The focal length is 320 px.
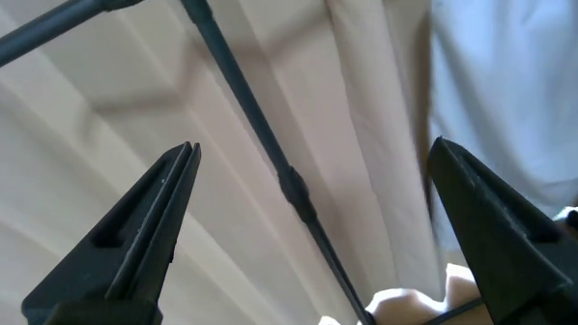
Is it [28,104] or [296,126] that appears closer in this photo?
[28,104]

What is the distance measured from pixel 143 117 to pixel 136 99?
0.080ft

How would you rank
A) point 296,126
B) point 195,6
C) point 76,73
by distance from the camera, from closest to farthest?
1. point 195,6
2. point 76,73
3. point 296,126

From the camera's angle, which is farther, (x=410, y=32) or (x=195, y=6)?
(x=410, y=32)

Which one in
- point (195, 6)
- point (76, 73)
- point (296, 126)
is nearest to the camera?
point (195, 6)

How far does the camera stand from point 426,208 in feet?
1.838

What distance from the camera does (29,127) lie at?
1.187 ft

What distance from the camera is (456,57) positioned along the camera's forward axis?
1.256 ft

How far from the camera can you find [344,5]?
13.32 inches

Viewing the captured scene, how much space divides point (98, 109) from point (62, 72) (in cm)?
5.1

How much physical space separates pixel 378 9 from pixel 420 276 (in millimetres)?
588

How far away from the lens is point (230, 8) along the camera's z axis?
37.6cm

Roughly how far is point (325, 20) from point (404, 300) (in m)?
0.719

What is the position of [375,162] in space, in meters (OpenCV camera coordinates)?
(0.142, 0.000, 0.515)

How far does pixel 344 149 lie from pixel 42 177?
43.0 cm

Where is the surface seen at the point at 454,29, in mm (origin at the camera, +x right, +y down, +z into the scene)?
(193, -155, 362)

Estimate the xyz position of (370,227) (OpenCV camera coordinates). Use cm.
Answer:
(16.9, 13.5, 65.1)

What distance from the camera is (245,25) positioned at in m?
0.395

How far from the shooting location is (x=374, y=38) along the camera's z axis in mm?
352

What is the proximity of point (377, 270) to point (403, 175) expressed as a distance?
0.339m

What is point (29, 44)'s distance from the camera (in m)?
0.291

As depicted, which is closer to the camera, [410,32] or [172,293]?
[410,32]

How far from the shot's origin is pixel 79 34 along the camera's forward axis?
1.058 ft
